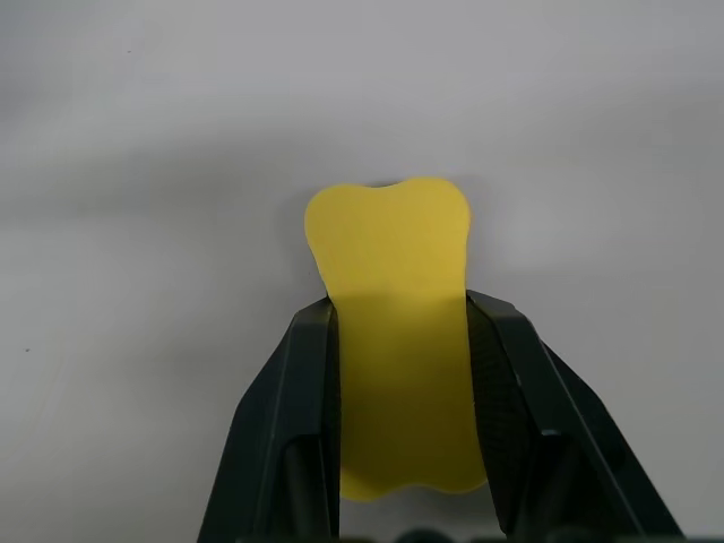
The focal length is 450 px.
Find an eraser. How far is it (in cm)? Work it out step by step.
Pixel: (390, 243)
Edges: (384, 185), (410, 485)
Span in the image = √((410 − 384)² + (485 − 185)²) = 301 px
Real span ≈ 6.1 cm
Depth = focal length × real span ÷ span in the image = 450 × 6.1 ÷ 301 = 9.1 cm
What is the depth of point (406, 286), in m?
0.091
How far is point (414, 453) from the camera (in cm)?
8.5
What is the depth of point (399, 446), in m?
0.085
